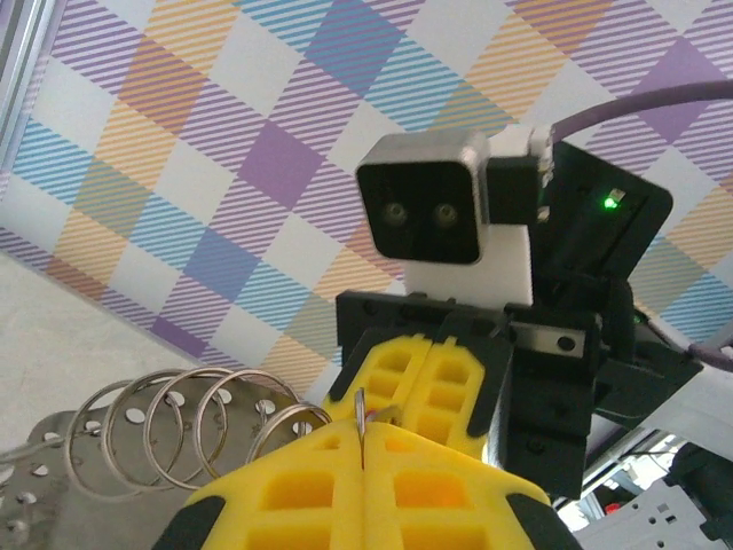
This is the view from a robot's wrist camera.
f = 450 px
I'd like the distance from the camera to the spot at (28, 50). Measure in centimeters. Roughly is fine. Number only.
54
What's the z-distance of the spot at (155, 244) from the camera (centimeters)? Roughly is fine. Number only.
65
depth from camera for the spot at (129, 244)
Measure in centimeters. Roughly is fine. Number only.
66
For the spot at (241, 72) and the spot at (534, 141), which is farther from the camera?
spot at (241, 72)
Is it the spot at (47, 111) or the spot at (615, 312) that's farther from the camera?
spot at (47, 111)
